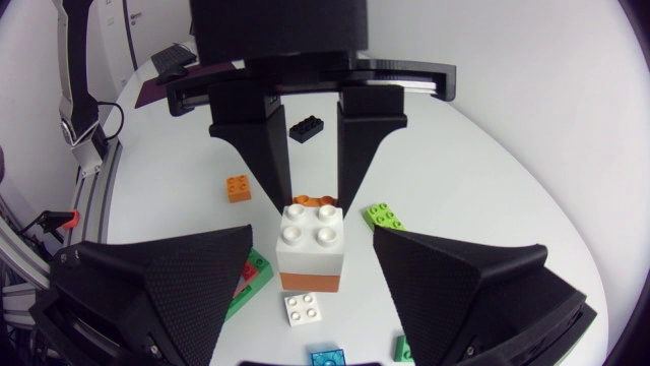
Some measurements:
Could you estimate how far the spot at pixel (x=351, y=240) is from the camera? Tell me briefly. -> Approximately 28.1 cm.
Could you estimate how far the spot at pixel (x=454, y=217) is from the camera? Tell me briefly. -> Approximately 31.0 cm.
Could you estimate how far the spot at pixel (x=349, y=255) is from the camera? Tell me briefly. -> Approximately 26.5 cm.
